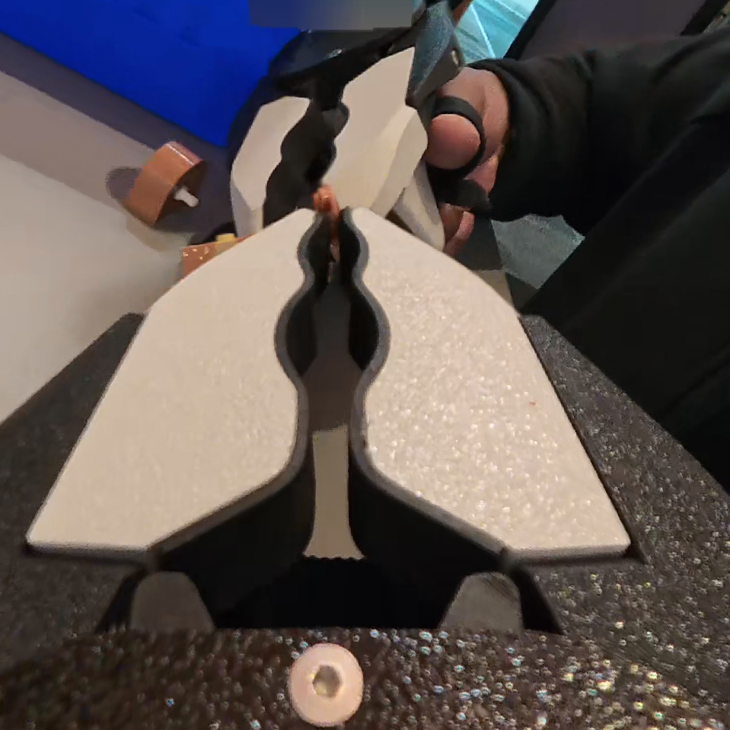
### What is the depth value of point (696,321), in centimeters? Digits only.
30.2

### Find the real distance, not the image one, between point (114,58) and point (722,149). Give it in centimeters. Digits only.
33.7

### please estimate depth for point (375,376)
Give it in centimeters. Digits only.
8.5

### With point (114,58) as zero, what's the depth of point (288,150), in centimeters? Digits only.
-8.5

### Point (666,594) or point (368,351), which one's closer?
point (666,594)

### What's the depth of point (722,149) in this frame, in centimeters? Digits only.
33.7

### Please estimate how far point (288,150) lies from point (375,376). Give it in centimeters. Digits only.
15.1

